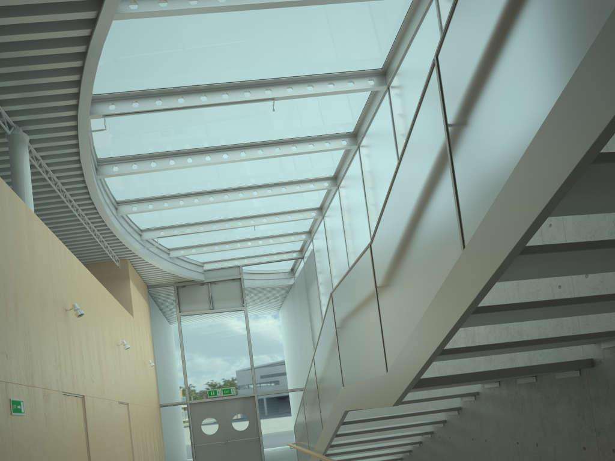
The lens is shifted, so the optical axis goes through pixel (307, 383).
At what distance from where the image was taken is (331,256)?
39.4 feet

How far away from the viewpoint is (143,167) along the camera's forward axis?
844 cm

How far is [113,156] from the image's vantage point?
325 inches

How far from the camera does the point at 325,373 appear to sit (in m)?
6.20

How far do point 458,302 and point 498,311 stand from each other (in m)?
0.30

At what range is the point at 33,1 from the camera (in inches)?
175

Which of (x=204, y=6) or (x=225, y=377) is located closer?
(x=204, y=6)

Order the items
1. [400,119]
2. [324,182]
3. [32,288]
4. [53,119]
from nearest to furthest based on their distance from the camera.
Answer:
[32,288]
[53,119]
[400,119]
[324,182]

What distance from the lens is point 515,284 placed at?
186 inches

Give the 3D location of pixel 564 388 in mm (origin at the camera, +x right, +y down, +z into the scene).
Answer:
(2123, 41, 4219)

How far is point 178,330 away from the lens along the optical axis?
15.0 m

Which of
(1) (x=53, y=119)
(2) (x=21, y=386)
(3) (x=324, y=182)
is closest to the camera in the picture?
(2) (x=21, y=386)

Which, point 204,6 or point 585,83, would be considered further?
point 204,6

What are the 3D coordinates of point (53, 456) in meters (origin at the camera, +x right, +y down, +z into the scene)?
(-2.80, 0.81, 5.61)

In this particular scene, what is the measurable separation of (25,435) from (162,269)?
9413 millimetres

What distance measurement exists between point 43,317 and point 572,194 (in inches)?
219

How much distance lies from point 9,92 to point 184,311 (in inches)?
380

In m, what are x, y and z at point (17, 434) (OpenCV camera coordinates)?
(-2.70, 0.48, 4.75)

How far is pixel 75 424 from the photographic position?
667cm

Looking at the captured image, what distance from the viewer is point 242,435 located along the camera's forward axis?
15152mm

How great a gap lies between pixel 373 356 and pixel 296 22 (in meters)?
4.51

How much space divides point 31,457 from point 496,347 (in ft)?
14.5

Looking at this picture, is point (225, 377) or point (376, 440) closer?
point (376, 440)
